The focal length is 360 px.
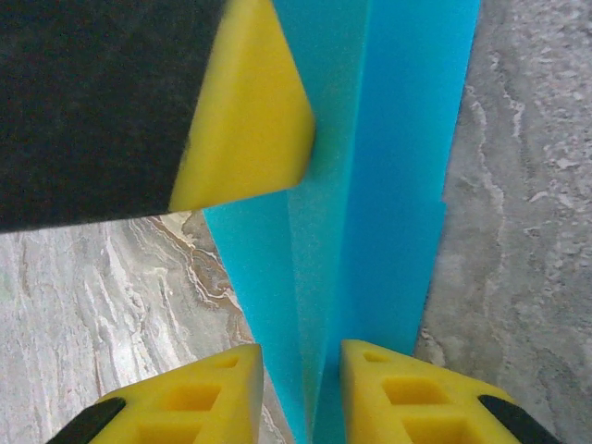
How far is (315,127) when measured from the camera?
3.46 inches

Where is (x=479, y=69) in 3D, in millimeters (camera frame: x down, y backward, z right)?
(-38, -90, 46)

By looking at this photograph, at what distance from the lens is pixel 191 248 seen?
0.14 meters

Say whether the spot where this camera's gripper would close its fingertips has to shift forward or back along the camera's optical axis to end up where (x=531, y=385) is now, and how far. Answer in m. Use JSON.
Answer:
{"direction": "back", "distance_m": 0.017}

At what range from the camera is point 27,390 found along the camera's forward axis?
0.625 ft

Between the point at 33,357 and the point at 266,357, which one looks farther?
the point at 33,357

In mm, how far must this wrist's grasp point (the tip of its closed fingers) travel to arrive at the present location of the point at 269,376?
24

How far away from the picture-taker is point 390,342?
0.09 meters

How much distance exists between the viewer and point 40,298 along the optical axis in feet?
0.64

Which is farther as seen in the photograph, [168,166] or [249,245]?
[249,245]

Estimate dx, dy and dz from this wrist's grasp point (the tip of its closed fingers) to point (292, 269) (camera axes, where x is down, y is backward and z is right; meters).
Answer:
(-0.023, -0.004, -0.002)

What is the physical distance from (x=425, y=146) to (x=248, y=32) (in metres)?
0.05

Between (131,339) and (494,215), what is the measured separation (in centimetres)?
14.1

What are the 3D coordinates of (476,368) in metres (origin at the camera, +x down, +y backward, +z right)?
(0.033, -0.082, 0.041)

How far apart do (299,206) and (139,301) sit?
0.09 m

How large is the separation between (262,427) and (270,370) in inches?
0.88

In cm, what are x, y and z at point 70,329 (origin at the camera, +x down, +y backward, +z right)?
(5.3, -17.5, -11.1)

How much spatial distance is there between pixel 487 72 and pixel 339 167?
0.04 meters

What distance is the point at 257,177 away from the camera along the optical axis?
0.209ft

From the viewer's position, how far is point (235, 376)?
0.238ft

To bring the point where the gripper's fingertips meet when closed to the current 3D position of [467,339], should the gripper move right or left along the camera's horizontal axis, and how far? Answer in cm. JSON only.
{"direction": "right", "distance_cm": 3.9}

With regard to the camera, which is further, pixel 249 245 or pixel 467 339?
pixel 249 245

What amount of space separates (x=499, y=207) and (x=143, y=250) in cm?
13.2

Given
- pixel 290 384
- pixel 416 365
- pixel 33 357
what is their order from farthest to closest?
1. pixel 33 357
2. pixel 290 384
3. pixel 416 365

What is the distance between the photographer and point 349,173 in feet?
0.27

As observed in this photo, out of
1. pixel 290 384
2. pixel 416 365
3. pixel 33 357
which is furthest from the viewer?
pixel 33 357

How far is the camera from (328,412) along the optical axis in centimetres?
9.2
